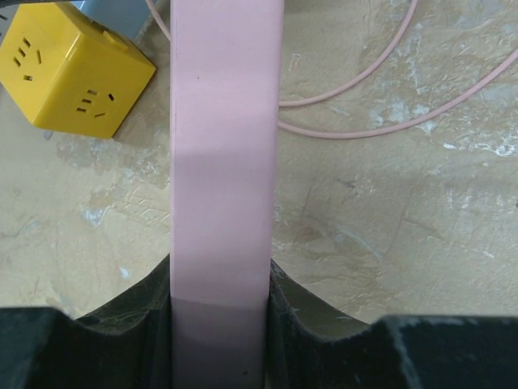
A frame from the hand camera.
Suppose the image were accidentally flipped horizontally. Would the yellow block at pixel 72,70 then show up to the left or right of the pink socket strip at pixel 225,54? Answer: right
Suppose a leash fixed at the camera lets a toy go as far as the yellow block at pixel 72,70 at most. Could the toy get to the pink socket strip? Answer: yes
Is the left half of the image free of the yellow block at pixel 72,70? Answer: no
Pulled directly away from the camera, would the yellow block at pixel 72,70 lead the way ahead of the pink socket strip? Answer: yes
